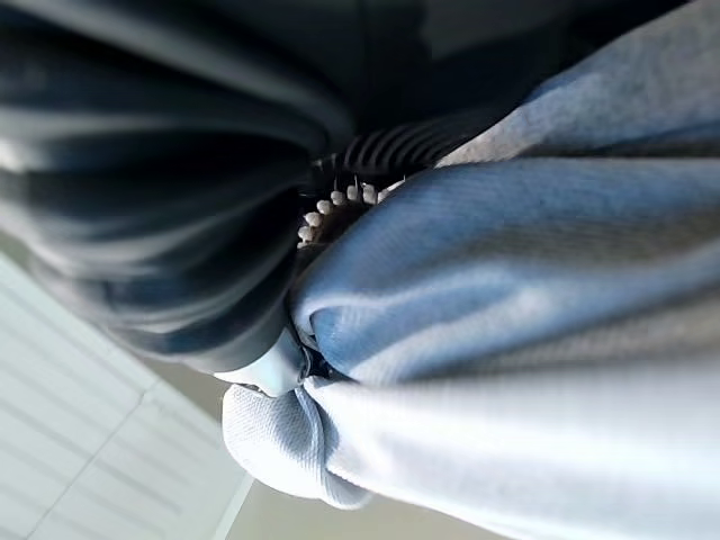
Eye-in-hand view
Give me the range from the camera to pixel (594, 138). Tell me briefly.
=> 3 inches.
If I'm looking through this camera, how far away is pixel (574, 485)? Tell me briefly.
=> 3 inches from the camera.
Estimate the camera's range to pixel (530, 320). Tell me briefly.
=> 3 inches from the camera.
